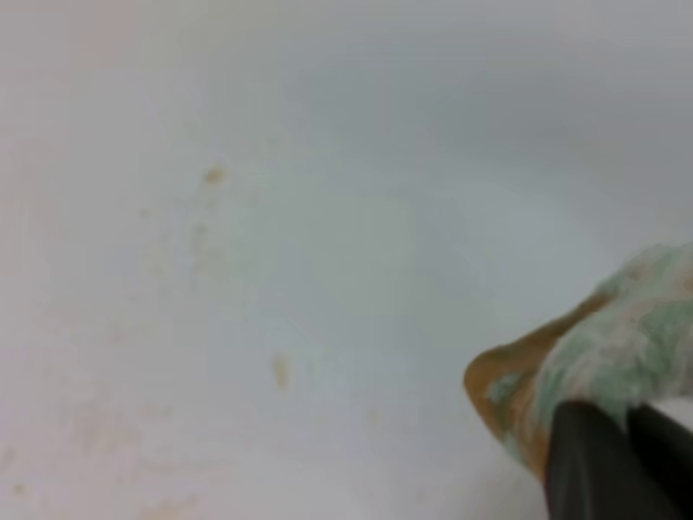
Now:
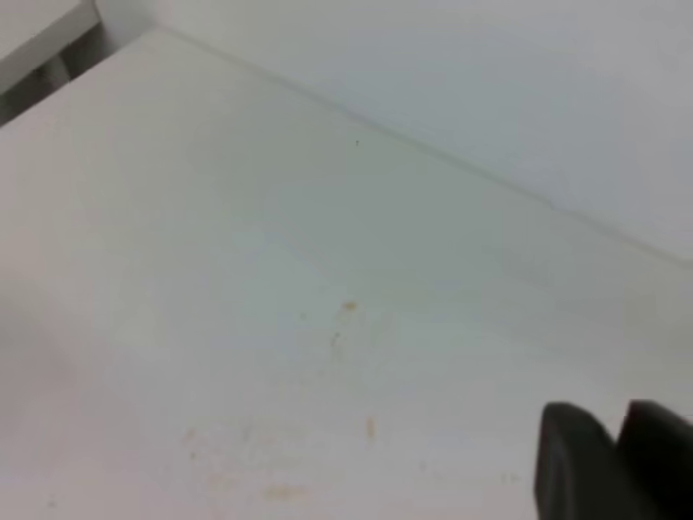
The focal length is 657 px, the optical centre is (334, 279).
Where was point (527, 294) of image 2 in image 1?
[518, 61]
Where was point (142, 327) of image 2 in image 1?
out of view
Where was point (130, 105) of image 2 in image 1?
out of view
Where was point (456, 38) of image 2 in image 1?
out of view
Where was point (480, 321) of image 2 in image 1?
[452, 130]
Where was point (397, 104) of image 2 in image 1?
out of view
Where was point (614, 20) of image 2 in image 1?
out of view
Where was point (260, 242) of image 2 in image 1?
[95, 101]
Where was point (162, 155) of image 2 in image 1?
out of view
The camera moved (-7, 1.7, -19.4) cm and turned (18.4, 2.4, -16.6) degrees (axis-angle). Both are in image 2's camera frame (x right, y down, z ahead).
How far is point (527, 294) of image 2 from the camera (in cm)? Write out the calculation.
Same point in image 1: (518, 61)
Lens distortion: small
Corrected for the turn = (518, 61) rotated by (-18.4, -2.4, 16.6) degrees = (504, 332)
Disparity in y = 332 - 294 = 38 px
Pixels from centre = 332 - 279 = 53 px
Depth = (focal length × move down - pixels from centre × move ahead) / disparity = (657 × 1.7 - 53 × (-19.4)) / 38 = (1116.9 - (-1028.2)) / 38 = 2145.1 / 38 = 56.4 cm
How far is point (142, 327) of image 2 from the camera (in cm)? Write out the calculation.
Same point in image 1: out of view, so can't triangulate
Depth by eye ≈ 54.0 cm
